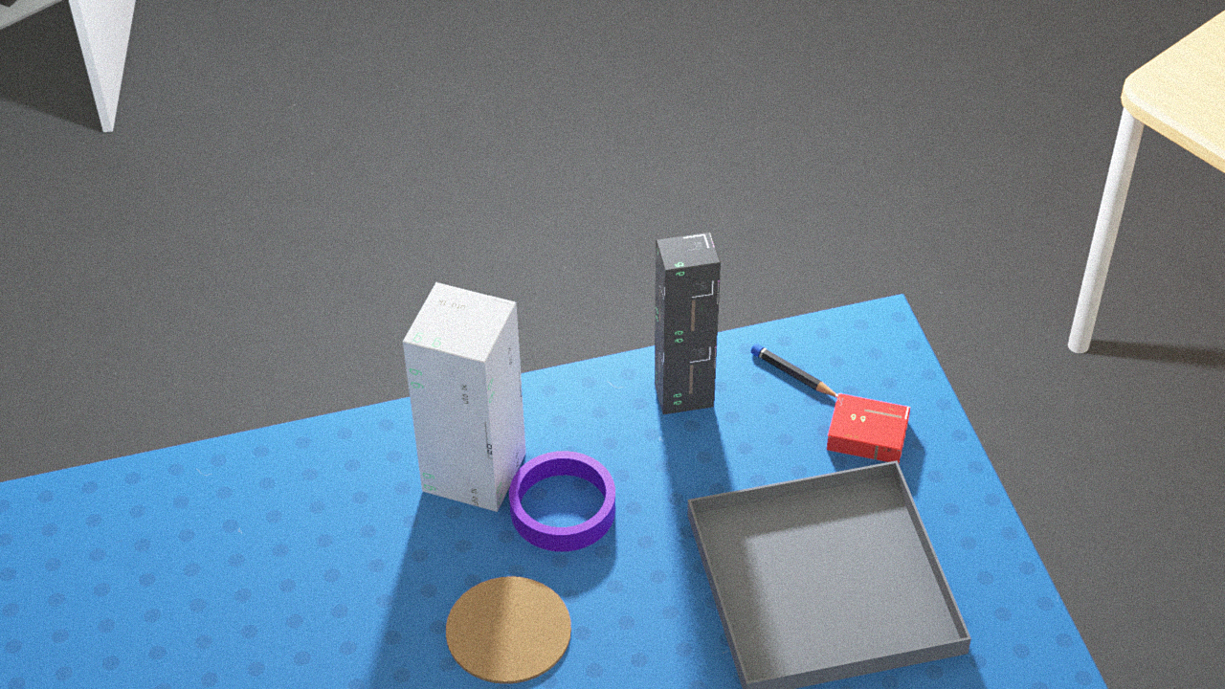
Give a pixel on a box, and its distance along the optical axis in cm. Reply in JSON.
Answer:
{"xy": [466, 395], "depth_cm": 162.5}

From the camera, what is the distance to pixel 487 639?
1.636 m

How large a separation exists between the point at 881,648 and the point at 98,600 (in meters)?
0.656

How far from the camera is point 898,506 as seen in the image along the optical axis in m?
1.726

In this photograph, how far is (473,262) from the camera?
2865 mm

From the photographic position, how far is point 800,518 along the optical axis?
1.719m

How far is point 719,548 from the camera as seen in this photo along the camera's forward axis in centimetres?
169.7

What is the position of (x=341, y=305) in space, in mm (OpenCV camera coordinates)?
(-384, -55, 2810)

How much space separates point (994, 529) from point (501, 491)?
16.86 inches

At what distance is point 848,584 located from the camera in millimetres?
1671

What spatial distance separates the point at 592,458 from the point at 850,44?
1.616 m

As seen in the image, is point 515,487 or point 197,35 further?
point 197,35

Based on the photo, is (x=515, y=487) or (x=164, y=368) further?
(x=164, y=368)

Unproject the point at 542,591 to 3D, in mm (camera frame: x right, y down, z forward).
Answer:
(-59, 208, 1667)

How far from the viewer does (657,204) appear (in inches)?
115.91

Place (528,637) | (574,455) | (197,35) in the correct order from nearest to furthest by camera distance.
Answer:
(528,637) → (574,455) → (197,35)

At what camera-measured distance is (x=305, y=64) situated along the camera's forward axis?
3170 millimetres

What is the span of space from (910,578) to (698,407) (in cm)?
25.8
